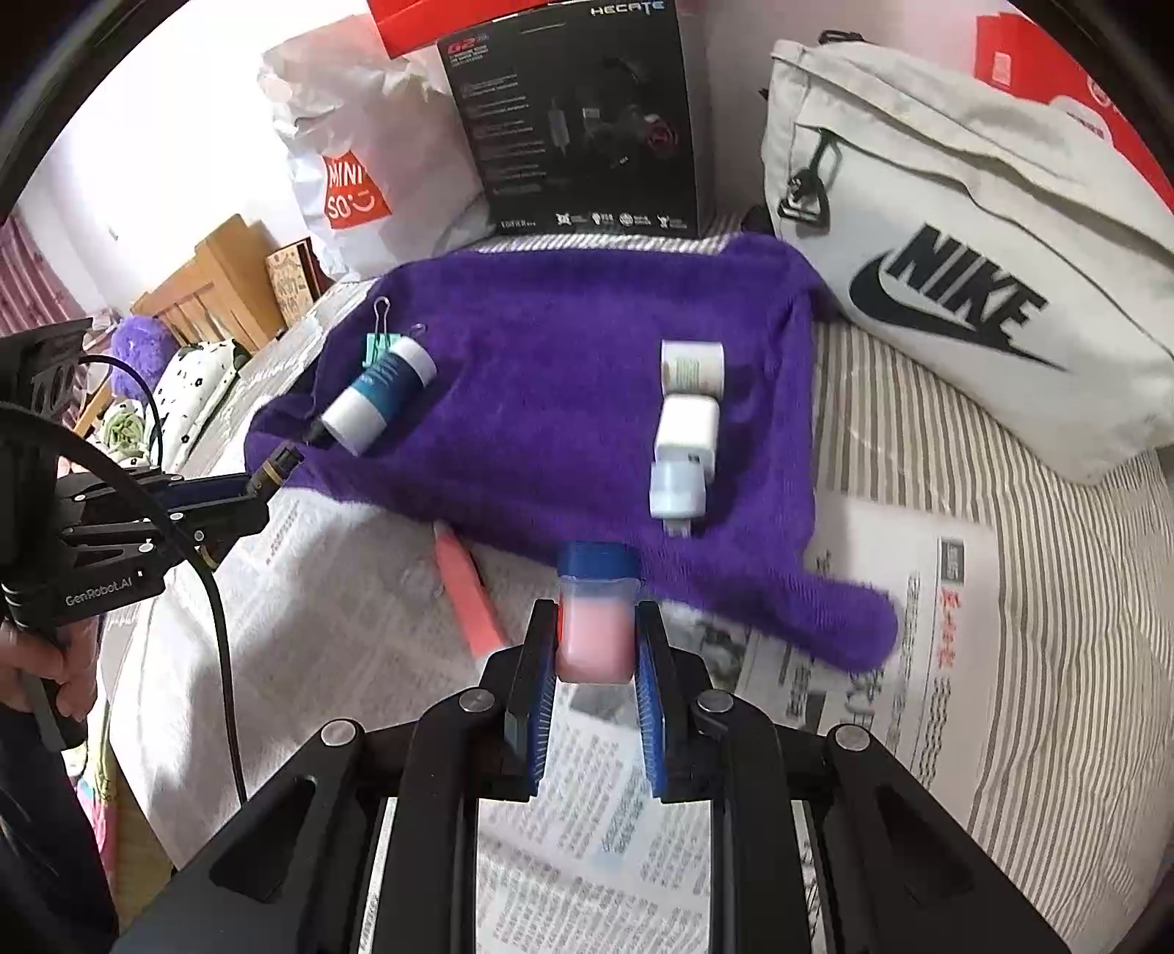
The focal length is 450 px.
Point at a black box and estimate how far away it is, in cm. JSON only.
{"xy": [585, 157], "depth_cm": 30.4}
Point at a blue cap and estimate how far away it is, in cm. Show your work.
Position in the image: (585, 561)
Edges: (558, 561), (639, 561)
Apparent size = 639 - 558 = 81 px
Actual size ≈ 1.9 cm
Distance from the camera = focal length · actual size / apparent size = 450 · 1.9 / 81 = 10.6 cm
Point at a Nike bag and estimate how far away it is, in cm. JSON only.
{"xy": [927, 236], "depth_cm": 16.3}
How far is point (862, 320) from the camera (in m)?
0.235
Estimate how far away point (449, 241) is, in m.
0.396
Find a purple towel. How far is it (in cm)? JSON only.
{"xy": [527, 442], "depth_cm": 23.5}
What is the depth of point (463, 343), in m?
0.299
